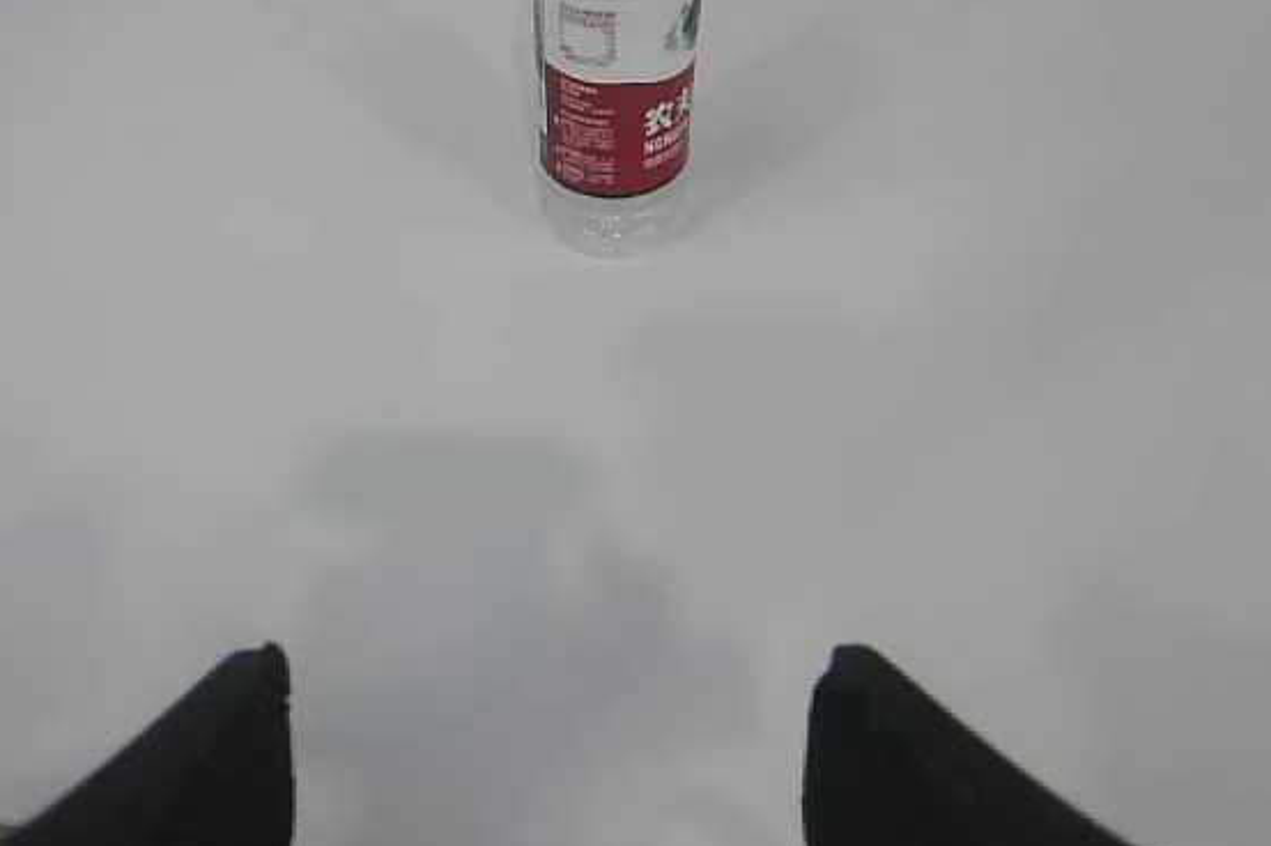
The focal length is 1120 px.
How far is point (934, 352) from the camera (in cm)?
45.0
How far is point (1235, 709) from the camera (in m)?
0.355
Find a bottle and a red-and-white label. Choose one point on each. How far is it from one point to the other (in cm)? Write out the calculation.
Bottle: pixel (617, 3), depth ~ 39.4 cm
Red-and-white label: pixel (617, 49), depth ~ 40.9 cm
Offset across the image ~ 1.1 cm
Depth offset = 40.9 - 39.4 = 1.5 cm
Distance = sqrt(offset across the image**2 + depth offset**2) = sqrt(1.1**2 + 1.5**2) = 1.9 cm
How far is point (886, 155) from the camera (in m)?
0.524
